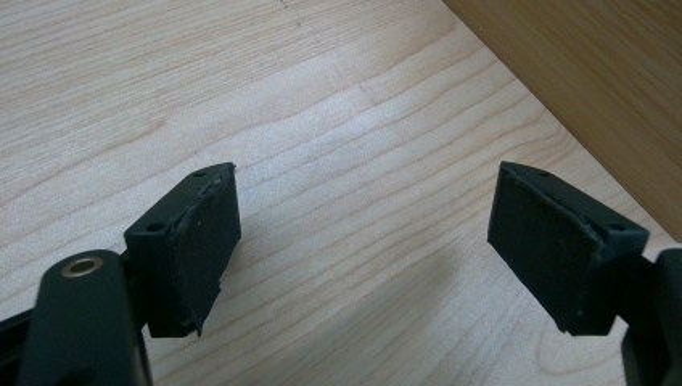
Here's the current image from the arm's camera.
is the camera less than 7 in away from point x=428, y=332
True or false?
True
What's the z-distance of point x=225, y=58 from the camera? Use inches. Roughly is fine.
5 in
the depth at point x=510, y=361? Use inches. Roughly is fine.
4 in
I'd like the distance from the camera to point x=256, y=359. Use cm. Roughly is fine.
9 cm
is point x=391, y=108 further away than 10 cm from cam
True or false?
True
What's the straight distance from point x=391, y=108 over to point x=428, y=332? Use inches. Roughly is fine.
3 in
